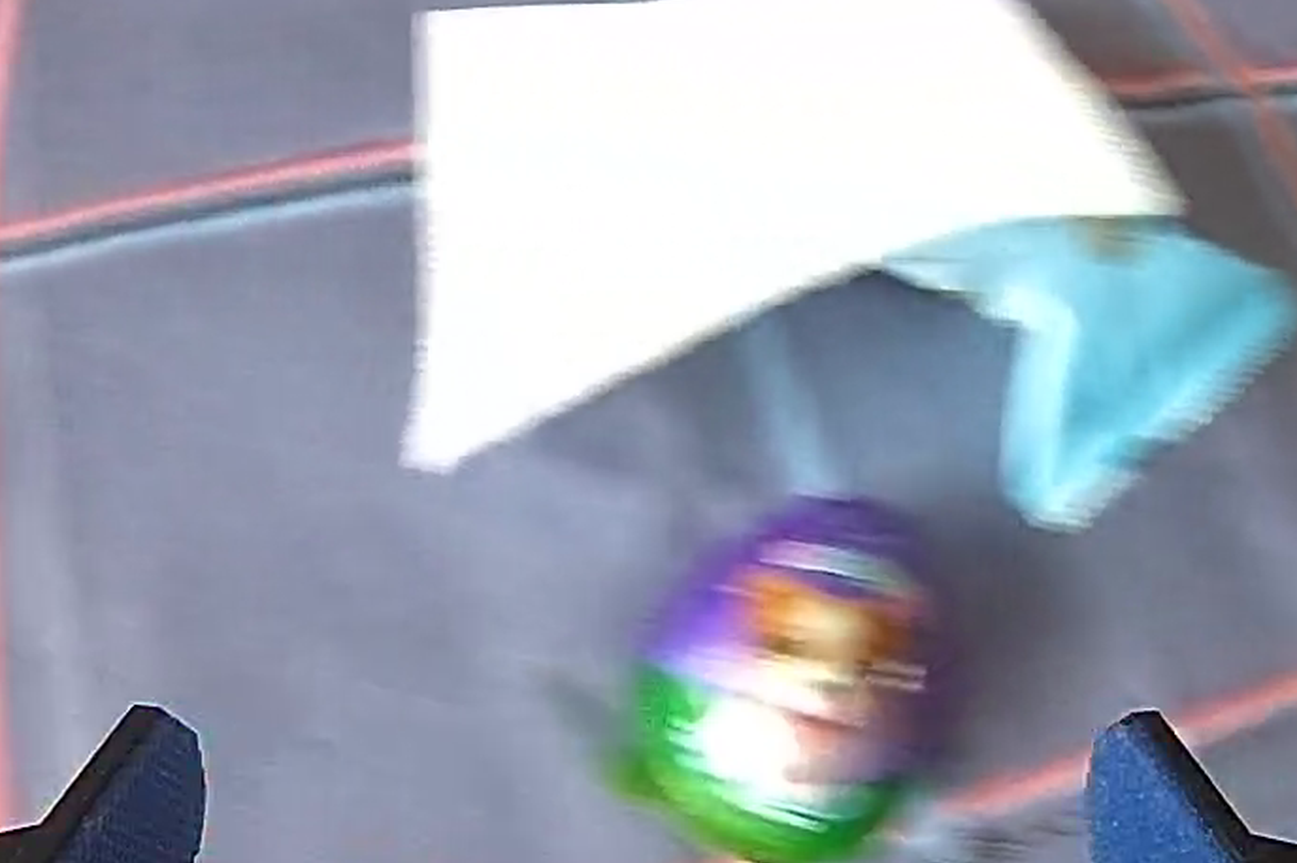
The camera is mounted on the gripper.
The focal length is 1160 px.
Q1. With axes x right, y up, z backward, give the vector in cm that goes from the camera to the blue wrapper.
A1. 8.7, 1.0, -19.5

Q2. xyz of the blurred egg-shaped pack relative to the camera, in cm, axes x right, y up, z backward.
A2. 2.5, -4.3, -18.4

